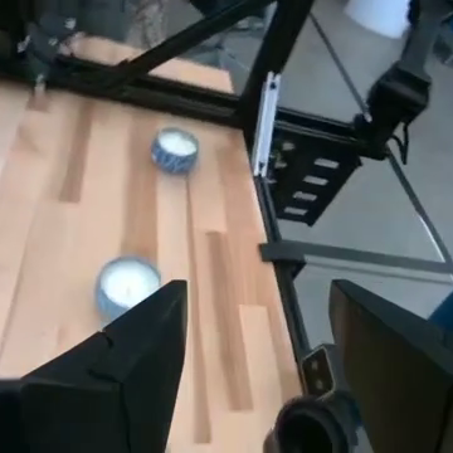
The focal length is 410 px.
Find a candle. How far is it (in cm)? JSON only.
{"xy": [127, 285], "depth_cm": 39.7}
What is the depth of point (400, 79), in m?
0.68
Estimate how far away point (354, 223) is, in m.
2.12
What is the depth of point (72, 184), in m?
0.50
